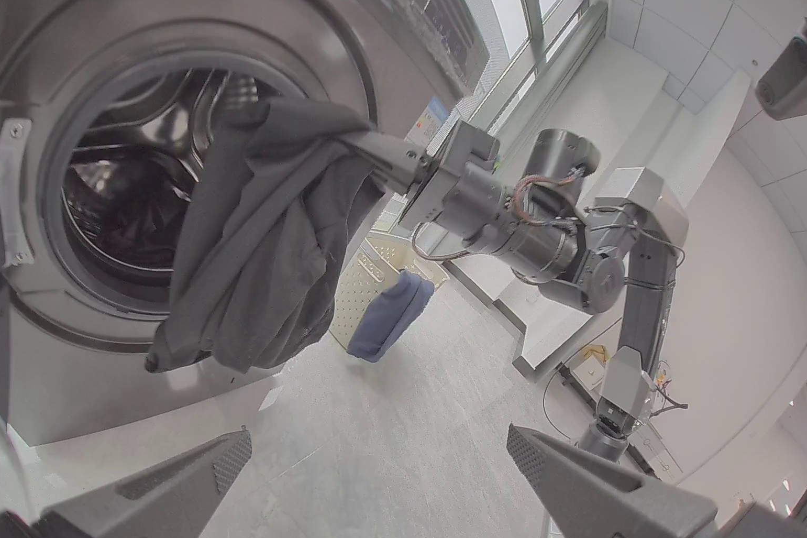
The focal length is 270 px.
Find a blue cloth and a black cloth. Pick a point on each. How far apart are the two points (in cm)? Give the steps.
Blue cloth: pixel (399, 304), depth ≈ 76.5 cm
Black cloth: pixel (281, 197), depth ≈ 19.1 cm
Offset across the image ≈ 17.1 cm
Depth offset = 76.5 - 19.1 = 57.4 cm
Straight-line distance = √(offset across the image² + depth offset²) = √(17.1² + 57.4²) = 59.9 cm
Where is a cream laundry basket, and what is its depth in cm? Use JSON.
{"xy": [351, 295], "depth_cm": 86.9}
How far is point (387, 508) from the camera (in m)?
0.562
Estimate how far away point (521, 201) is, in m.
0.190
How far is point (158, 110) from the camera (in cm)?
31.5
